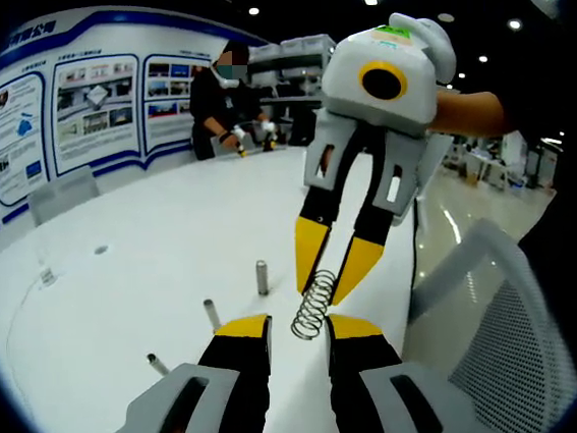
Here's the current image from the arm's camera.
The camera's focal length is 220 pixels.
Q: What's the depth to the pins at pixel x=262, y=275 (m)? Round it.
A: Depth: 0.28m.
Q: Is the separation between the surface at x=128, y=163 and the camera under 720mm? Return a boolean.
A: false
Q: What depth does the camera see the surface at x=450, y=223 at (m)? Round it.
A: About 1.96m from the camera.
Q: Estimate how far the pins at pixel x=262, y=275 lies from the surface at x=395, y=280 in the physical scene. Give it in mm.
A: Somewhere around 218mm.
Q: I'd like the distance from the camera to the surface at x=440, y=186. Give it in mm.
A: It's roughly 3209mm from the lens.
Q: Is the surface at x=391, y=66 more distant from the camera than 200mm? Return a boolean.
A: false
